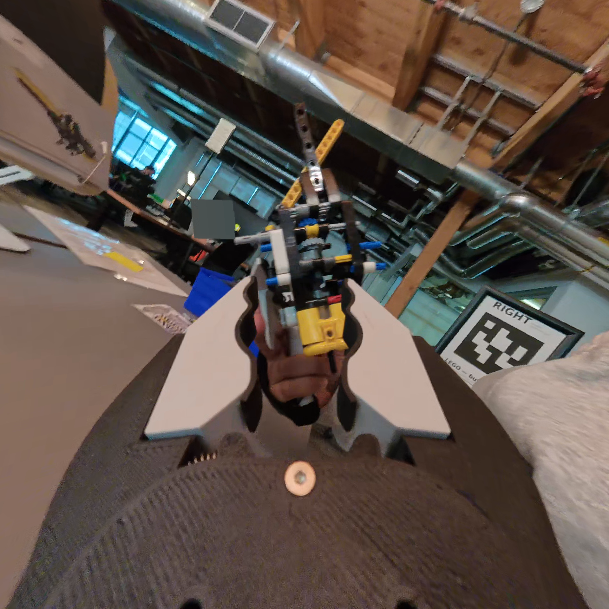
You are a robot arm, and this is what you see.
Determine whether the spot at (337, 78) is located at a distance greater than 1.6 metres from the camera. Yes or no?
Yes
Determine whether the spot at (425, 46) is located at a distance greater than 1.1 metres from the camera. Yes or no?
Yes
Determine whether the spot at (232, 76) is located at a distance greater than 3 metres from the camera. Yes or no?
Yes
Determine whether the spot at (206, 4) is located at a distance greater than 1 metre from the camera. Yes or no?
Yes
